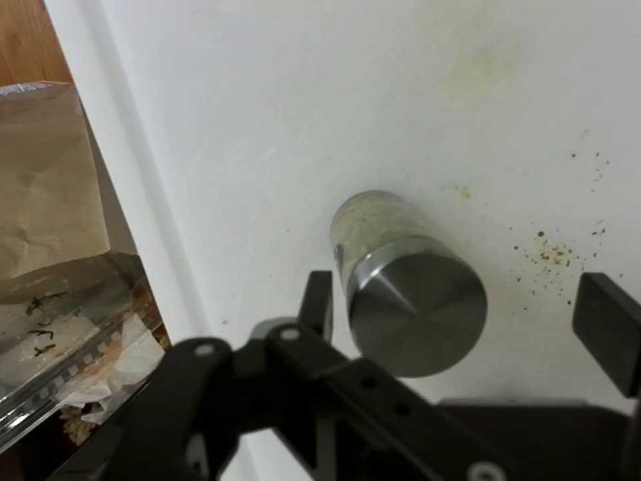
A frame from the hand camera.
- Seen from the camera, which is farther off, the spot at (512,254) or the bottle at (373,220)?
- Between the bottle at (373,220) and the spot at (512,254), the one that lies farther from the camera is the spot at (512,254).
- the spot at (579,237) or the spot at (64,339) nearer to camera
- When the spot at (579,237) and the spot at (64,339) are compared by distance to the camera, the closer is the spot at (579,237).
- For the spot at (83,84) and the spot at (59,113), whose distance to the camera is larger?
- Given the spot at (83,84) and the spot at (59,113), the farther one from the lens is the spot at (59,113).
